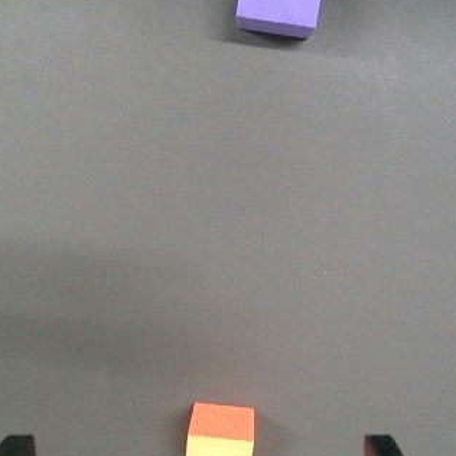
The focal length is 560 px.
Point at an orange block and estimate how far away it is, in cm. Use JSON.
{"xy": [221, 449], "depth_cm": 50.1}
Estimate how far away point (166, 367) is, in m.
0.55
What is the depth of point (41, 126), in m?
0.50
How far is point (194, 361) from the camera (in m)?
0.54
